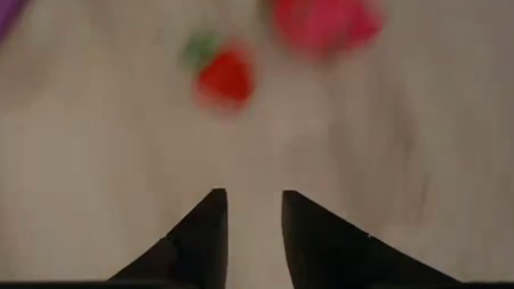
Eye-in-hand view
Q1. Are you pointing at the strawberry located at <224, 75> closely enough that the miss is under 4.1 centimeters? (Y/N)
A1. Y

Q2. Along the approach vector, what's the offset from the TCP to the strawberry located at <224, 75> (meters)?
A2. 0.133 meters in the pointing direction.

